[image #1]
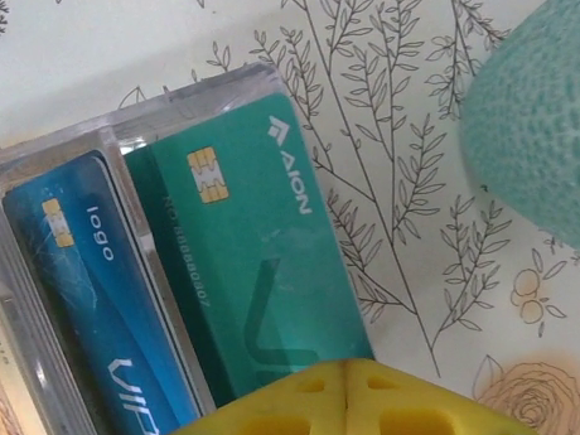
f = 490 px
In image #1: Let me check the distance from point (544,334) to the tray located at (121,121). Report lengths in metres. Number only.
0.149
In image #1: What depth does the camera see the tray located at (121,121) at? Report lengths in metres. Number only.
0.098
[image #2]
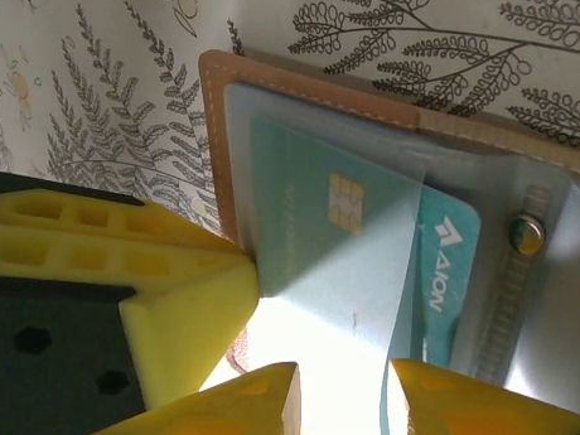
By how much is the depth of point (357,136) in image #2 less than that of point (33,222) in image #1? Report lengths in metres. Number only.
0.034
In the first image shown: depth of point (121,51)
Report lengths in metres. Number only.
0.147
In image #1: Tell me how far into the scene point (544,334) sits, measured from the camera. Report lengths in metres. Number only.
0.163
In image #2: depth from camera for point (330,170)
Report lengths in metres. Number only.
0.094
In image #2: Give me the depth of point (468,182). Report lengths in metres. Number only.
0.076
